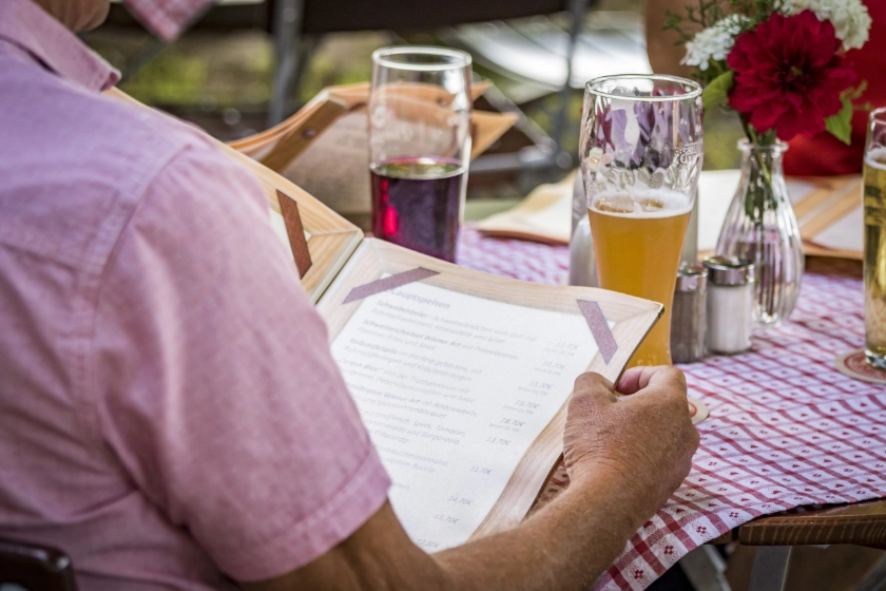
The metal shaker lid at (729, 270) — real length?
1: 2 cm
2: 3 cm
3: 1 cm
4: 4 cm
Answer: 4
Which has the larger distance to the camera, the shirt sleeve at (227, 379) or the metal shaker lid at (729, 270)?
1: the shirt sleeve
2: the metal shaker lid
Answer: 2
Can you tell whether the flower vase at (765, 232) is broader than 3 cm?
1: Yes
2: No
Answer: 1
